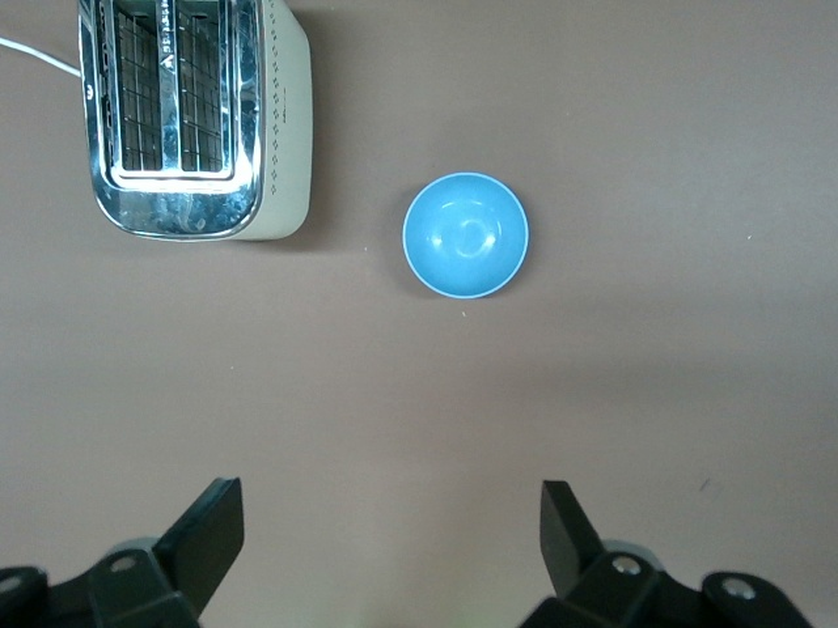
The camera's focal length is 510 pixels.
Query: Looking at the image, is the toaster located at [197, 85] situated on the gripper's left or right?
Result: Left.
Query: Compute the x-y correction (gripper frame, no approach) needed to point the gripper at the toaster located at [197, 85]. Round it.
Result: Left by 19 centimeters; up by 24 centimeters.
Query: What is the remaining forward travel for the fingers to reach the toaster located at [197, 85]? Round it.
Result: Roughly 30 centimeters.
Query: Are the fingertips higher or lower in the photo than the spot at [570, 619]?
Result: Higher.
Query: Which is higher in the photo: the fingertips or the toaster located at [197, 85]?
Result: The toaster located at [197, 85].
